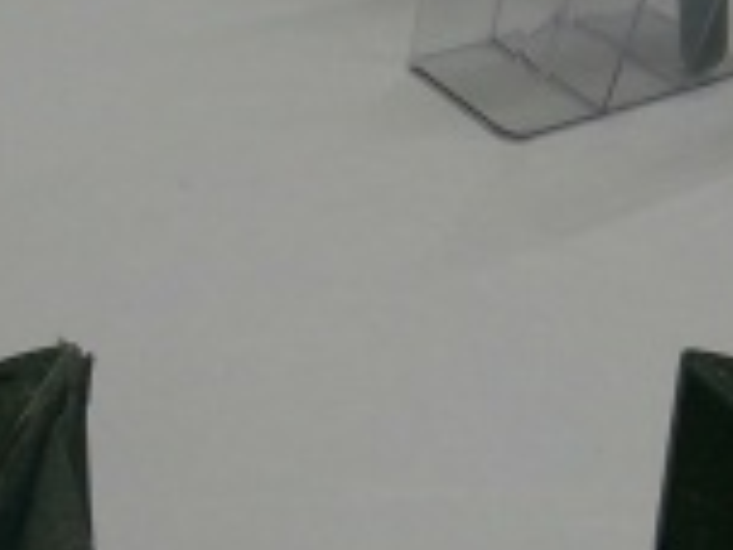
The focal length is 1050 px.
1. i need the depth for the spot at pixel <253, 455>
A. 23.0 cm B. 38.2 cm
A
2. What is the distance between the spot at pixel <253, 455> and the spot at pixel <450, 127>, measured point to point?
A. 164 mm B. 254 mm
A
